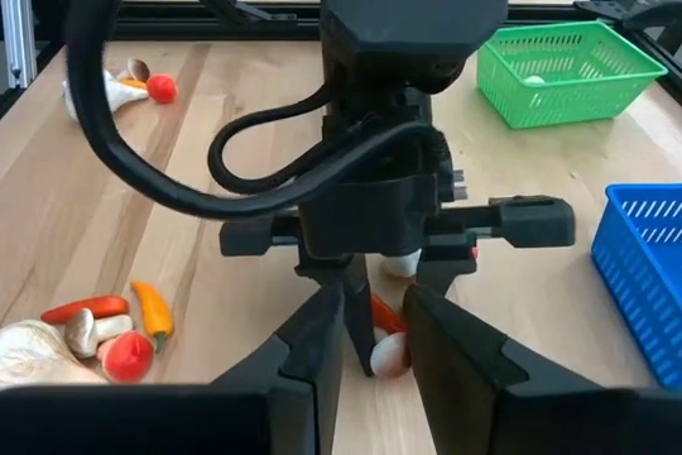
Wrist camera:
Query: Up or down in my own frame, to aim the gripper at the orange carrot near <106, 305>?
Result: down
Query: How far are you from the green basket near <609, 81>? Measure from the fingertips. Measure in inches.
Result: about 15.4 inches
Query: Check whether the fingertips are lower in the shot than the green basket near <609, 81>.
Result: yes
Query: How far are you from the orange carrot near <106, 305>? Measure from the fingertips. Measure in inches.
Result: about 8.7 inches
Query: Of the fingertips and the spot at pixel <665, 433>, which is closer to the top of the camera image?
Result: the fingertips
